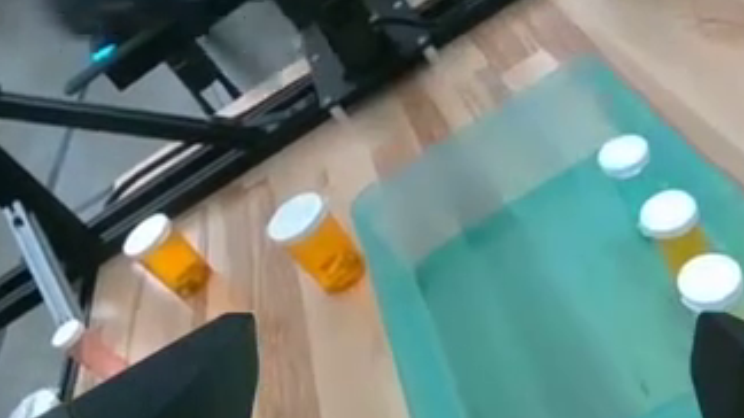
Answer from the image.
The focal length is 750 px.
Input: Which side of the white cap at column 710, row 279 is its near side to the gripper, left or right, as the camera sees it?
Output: left
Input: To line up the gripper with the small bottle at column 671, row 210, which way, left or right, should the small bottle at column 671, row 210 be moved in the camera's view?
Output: left
